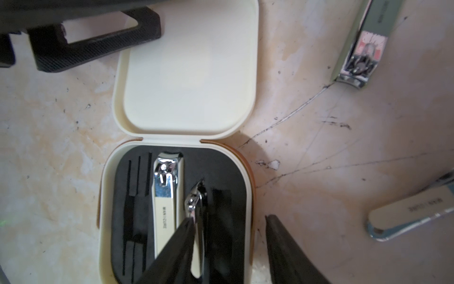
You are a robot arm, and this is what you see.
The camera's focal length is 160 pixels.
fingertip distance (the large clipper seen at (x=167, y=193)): 43mm
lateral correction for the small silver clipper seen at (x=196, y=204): 19mm to the left
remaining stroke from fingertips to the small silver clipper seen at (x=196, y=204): 10mm
